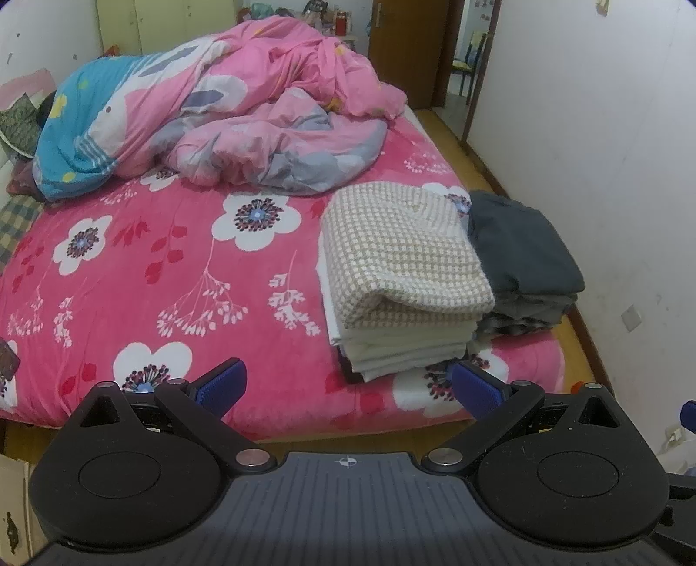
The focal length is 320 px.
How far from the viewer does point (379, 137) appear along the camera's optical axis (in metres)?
1.024

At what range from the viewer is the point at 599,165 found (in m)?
0.972

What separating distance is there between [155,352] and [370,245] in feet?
1.543

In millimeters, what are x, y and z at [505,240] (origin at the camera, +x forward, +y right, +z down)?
(527, 278, -84)

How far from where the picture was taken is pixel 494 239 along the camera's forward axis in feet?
1.740

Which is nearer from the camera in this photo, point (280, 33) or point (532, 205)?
point (280, 33)

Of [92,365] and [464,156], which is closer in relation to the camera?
[92,365]

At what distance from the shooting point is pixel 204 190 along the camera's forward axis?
2.862 feet

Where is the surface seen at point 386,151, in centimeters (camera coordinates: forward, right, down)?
(104.6, 12.9, -46.8)

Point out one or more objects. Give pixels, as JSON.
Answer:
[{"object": "checked cloth", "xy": [17, 217]}]

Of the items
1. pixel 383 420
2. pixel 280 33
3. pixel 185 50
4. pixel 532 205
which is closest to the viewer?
pixel 383 420

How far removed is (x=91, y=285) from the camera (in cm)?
64.1

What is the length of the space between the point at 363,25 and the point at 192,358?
97.47 inches

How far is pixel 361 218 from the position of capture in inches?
19.05

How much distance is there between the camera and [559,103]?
1.107m

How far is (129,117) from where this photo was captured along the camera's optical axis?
736 mm

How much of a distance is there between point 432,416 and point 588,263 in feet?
3.581

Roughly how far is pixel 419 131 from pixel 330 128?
43.2 cm
